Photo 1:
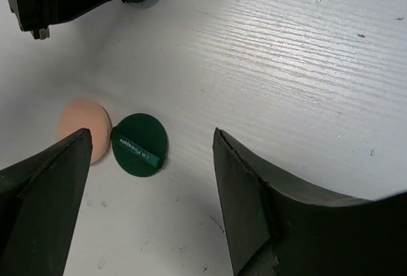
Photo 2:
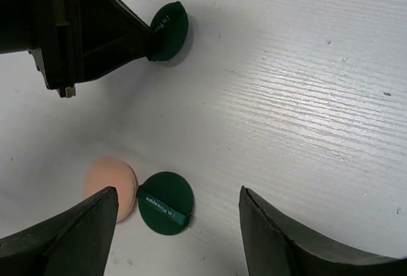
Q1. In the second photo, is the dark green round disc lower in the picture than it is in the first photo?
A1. Yes

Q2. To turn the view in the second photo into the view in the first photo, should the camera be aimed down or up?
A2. Down

